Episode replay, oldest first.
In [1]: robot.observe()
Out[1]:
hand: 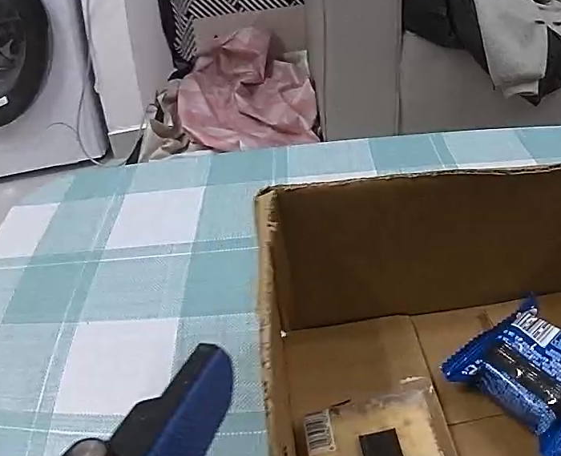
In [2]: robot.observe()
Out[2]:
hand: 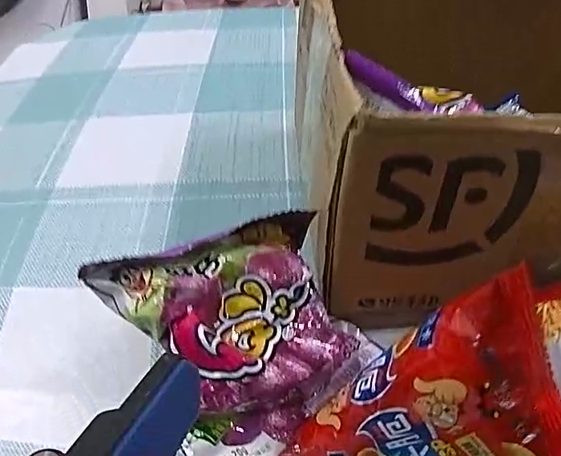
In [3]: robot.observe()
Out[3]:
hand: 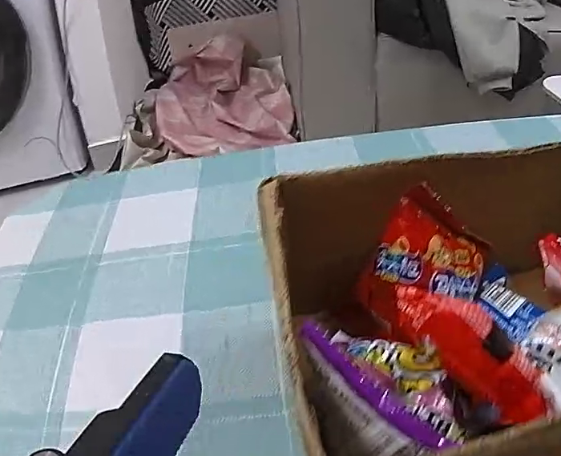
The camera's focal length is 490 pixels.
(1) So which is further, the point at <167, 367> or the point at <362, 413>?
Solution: the point at <362, 413>
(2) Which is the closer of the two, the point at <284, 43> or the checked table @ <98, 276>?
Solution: the checked table @ <98, 276>
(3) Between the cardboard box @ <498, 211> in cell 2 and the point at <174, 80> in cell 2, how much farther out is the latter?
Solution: 22.0 cm
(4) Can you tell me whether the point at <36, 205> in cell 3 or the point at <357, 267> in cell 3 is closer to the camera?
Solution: the point at <357, 267> in cell 3
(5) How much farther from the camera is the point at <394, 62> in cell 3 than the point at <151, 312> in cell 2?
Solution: 100.8 cm
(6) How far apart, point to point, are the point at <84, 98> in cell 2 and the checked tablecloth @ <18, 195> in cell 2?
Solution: 11.7 cm
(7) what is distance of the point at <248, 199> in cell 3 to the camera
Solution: 44.2 cm
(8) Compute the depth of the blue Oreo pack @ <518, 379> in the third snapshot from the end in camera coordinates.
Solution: 21.3 cm
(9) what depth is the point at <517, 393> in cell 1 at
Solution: 21.0 cm
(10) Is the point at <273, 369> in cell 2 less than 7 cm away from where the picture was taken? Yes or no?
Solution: no
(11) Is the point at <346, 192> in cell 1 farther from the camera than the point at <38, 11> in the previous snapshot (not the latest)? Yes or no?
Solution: no
